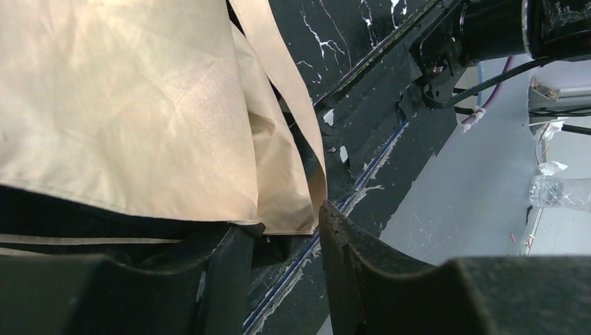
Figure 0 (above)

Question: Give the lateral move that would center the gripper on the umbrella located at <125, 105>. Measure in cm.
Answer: 5.9 centimeters left

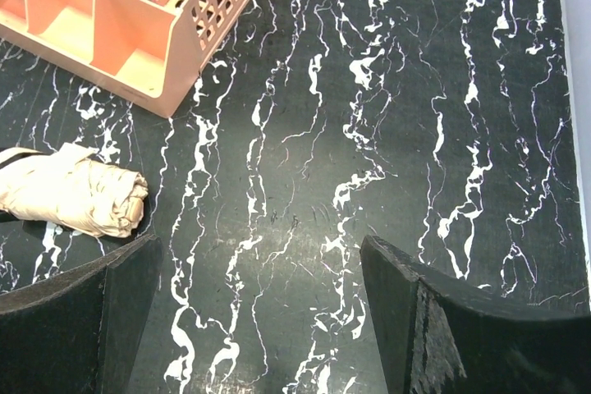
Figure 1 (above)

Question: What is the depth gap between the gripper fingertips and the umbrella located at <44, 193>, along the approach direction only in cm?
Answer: 12.0 centimeters

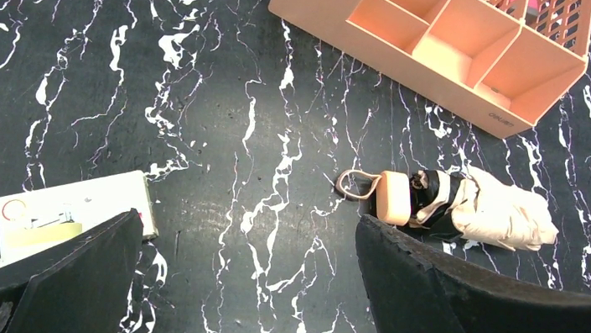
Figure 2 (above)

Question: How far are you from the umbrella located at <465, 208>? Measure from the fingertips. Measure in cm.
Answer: 26.7 centimeters

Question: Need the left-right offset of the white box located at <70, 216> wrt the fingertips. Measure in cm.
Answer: 13.8 centimeters left

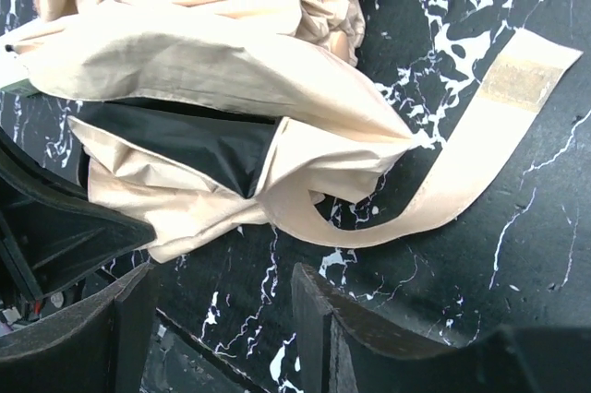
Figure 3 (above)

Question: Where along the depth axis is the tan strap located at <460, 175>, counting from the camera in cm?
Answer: 21.0 centimeters

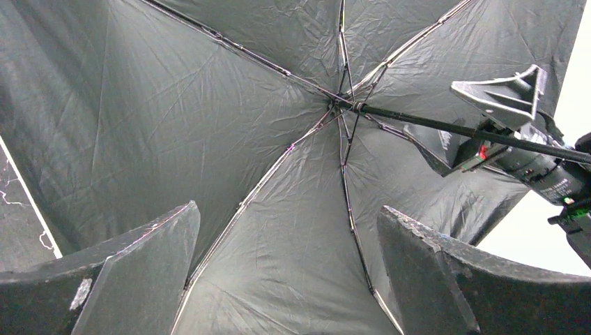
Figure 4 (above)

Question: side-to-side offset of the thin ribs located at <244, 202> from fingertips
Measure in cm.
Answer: 6.4 centimeters left

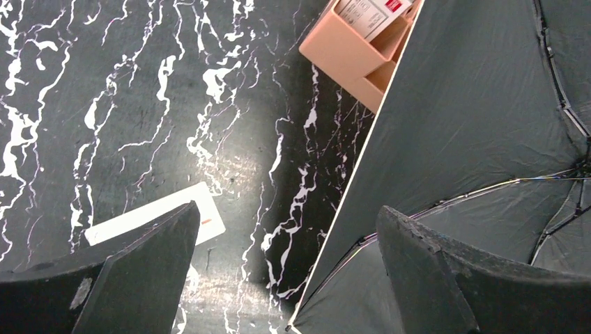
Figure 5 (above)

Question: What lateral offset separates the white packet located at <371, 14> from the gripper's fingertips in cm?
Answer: 8.7 centimeters right

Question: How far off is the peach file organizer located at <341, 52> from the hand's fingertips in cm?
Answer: 26.3 centimeters

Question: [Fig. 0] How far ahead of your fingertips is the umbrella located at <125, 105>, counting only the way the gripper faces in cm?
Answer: 0.9 centimeters

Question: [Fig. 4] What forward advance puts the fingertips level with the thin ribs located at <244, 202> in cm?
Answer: 16.1 centimeters

